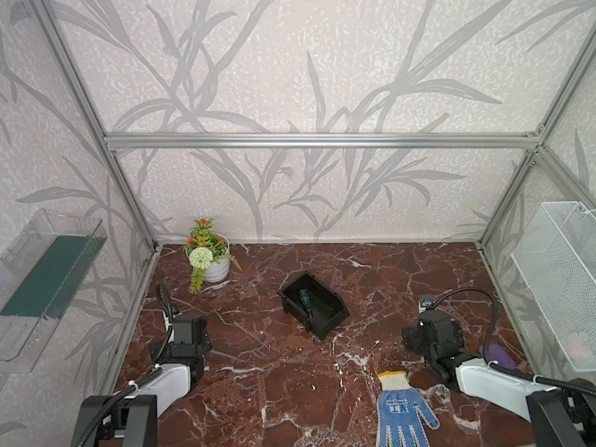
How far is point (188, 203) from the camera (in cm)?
114.7
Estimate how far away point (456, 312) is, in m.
1.058
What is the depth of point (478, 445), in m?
0.818
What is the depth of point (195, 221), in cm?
103.1
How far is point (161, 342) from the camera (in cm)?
82.7
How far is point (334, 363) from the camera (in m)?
0.951
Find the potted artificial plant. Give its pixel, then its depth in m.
(206, 251), 0.990 m
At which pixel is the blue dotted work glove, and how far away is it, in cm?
(401, 409), 86.3 cm
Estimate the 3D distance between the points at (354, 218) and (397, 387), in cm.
58.2
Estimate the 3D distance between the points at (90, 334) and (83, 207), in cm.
33.6
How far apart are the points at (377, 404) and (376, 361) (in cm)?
12.0
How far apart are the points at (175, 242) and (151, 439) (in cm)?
91.8
